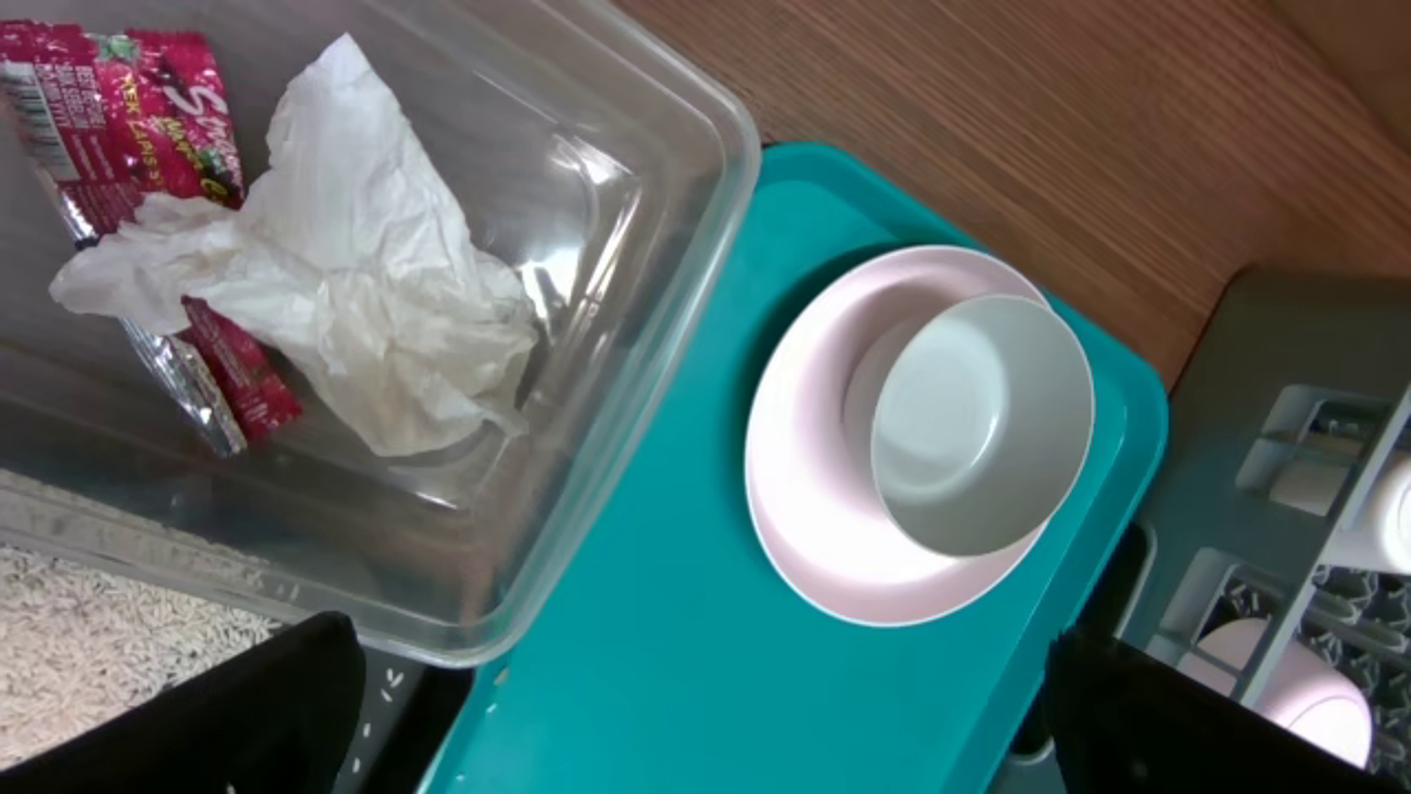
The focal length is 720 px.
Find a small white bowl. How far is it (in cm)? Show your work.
Position in the image: (982, 417)
Endpoints: (922, 545), (1042, 304)
Apparent size = sqrt((1042 - 922)**2 + (545 - 304)**2) = 269 px
Actual size ~ 12.6 cm
Depth = focal length * actual size / apparent size = 720 * 12.6 / 269 = 33.7 cm
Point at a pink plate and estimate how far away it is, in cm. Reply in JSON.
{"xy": [845, 559], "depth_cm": 35.9}
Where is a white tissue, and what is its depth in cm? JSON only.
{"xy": [345, 267], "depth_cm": 24.1}
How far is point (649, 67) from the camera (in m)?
0.200
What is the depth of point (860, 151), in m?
0.331
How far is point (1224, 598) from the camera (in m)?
0.360
